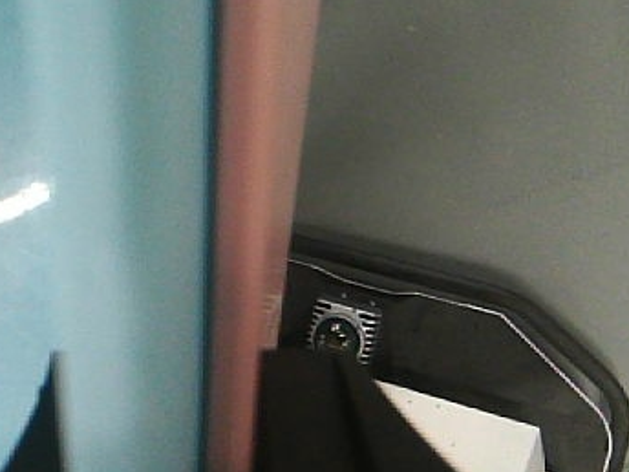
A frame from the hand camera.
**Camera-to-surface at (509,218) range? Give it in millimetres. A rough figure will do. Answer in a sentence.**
The camera sees the surface at (509,218) at a depth of 1058mm.

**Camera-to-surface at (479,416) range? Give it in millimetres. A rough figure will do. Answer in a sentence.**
The camera sees the surface at (479,416) at a depth of 940mm.

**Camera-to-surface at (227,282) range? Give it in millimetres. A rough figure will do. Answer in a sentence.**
The camera sees the surface at (227,282) at a depth of 94mm.

